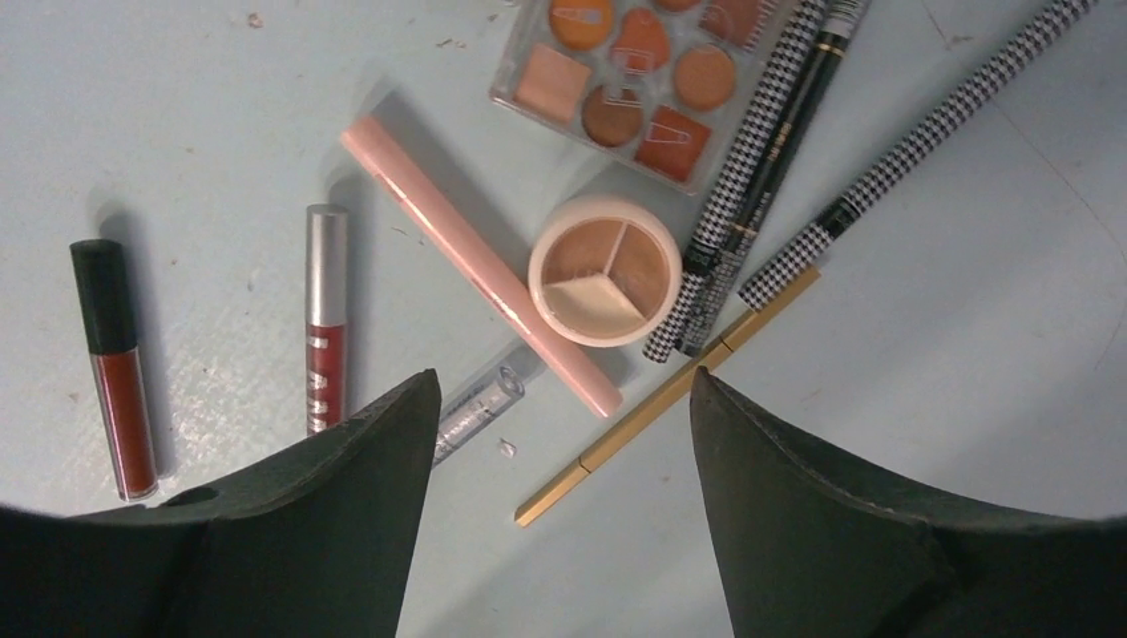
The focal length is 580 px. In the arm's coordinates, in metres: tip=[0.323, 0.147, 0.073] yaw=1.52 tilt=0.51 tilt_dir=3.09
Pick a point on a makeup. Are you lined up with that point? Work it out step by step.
Makeup: at (96, 253)
Going straight down, the gripper lands at: (562, 322)
Offset right in the image ≈ -0.153 m
Offset up in the image ≈ 0.022 m
Image right, in the arm's axes = (cos(yaw), sin(yaw)) = (cos(1.52), sin(1.52)) = (0.051, 0.999)
Image up, in the arm's axes = (-sin(yaw), cos(yaw)) = (-0.999, 0.051)
Move = offset right × image right + offset up × image up = -0.153 × (0.051, 0.999) + 0.022 × (-0.999, 0.051) = (-0.030, -0.152) m
Goal = tip + move = (0.323, 0.147) + (-0.030, -0.152) = (0.293, -0.005) m
Distance to move = √((-0.030)² + (-0.152)²) = 0.155 m
Lined up (within 0.02 m)? 0.155 ≥ 0.02, so no
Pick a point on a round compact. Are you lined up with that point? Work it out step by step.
Round compact: at (604, 265)
Going straight down, the gripper lands at: (562, 322)
Offset right in the image ≈ 0.013 m
Offset up in the image ≈ 0.018 m
Image right, in the arm's axes = (cos(yaw), sin(yaw)) = (cos(1.52), sin(1.52)) = (0.051, 0.999)
Image up, in the arm's axes = (-sin(yaw), cos(yaw)) = (-0.999, 0.051)
Move = offset right × image right + offset up × image up = 0.013 × (0.051, 0.999) + 0.018 × (-0.999, 0.051) = (-0.017, 0.014) m
Goal = tip + move = (0.323, 0.147) + (-0.017, 0.014) = (0.306, 0.161) m
Distance to move = √((-0.017)² + 0.014²) = 0.022 m
Lined up (within 0.02 m)? 0.022 ≥ 0.02, so no
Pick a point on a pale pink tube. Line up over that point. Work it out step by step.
Pale pink tube: at (370, 142)
Going straight down, the gripper lands at: (562, 322)
Offset right in the image ≈ -0.059 m
Offset up in the image ≈ 0.056 m
Image right, in the arm's axes = (cos(yaw), sin(yaw)) = (cos(1.52), sin(1.52)) = (0.051, 0.999)
Image up, in the arm's axes = (-sin(yaw), cos(yaw)) = (-0.999, 0.051)
Move = offset right × image right + offset up × image up = -0.059 × (0.051, 0.999) + 0.056 × (-0.999, 0.051) = (-0.059, -0.056) m
Goal = tip + move = (0.323, 0.147) + (-0.059, -0.056) = (0.264, 0.091) m
Distance to move = √((-0.059)² + (-0.056)²) = 0.081 m
Lined up to begin with (within 0.02 m)? 0.081 ≥ 0.02, so no
